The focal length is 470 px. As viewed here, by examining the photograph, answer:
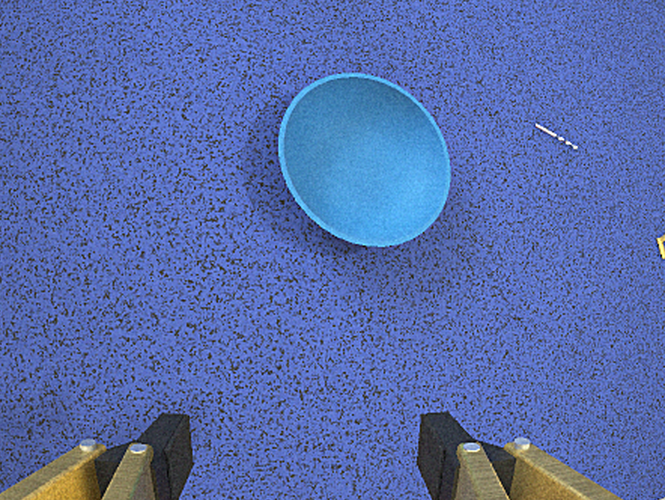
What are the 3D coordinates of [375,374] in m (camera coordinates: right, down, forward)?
(0.027, 0.075, 0.278)

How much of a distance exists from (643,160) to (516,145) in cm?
18.6

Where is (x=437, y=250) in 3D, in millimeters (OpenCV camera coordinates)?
(69, 0, 305)

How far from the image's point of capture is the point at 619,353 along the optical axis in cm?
35.2

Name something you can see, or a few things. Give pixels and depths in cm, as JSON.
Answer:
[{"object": "bowl", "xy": [364, 160], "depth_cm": 29.5}, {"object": "hex key", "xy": [664, 238], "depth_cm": 39.1}]

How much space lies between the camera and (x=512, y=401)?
0.31m

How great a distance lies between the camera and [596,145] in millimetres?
382

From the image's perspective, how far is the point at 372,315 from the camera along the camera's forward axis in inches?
11.15

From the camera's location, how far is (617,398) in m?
0.34

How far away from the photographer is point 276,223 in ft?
0.90

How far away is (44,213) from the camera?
231 mm

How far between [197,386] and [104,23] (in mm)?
239

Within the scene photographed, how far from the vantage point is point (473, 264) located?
31.3 centimetres
